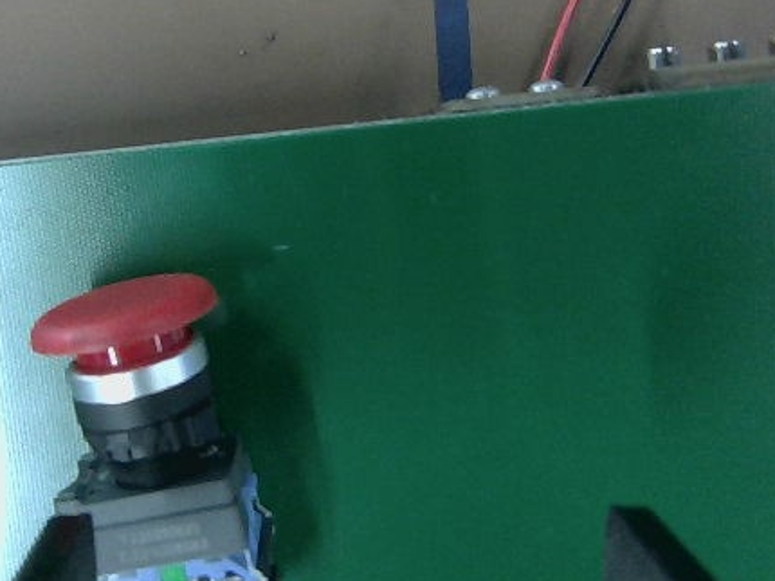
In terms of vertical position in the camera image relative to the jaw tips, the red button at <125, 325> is further up.
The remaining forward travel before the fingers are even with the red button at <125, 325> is 13 mm.
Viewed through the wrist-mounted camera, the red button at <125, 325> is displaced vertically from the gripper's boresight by 37 mm up.
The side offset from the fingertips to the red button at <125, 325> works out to 44 mm left.
